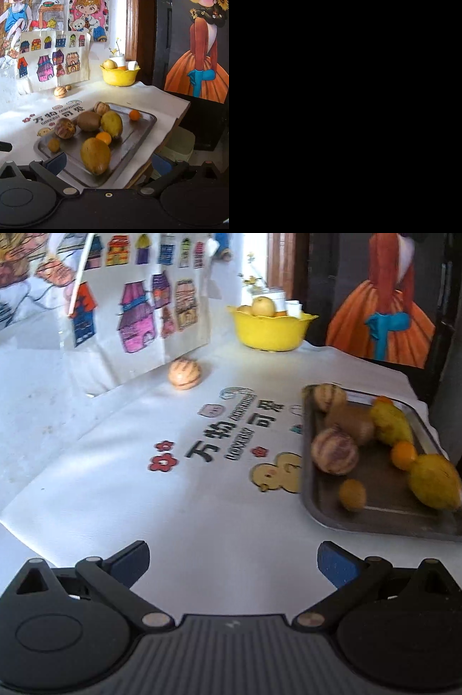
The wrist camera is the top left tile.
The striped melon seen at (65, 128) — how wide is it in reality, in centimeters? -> 4.8 centimeters
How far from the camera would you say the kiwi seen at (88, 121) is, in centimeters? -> 31.3 centimeters
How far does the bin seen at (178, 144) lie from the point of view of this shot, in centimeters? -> 66.1 centimeters
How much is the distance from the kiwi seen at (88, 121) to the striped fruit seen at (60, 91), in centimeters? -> 25.9 centimeters
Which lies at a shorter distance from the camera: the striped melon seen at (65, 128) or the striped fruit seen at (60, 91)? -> the striped melon
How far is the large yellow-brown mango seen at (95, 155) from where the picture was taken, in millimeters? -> 204 millimeters
